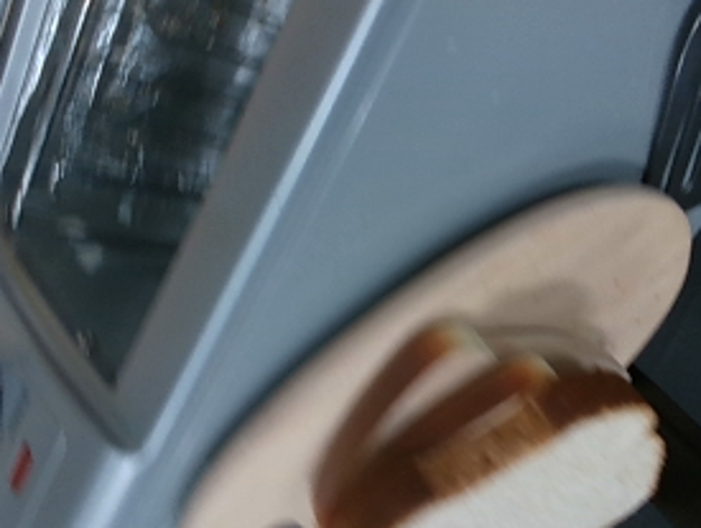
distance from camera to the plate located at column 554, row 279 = 239 millimeters
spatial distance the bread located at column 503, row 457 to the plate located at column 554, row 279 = 62 millimeters
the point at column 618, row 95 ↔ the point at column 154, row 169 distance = 213 millimeters
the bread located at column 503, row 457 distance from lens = 204 millimeters
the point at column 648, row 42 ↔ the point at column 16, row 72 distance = 231 millimeters
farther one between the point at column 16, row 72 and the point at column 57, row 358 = the point at column 16, row 72
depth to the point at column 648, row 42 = 222 millimeters
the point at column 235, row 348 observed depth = 221 millimeters
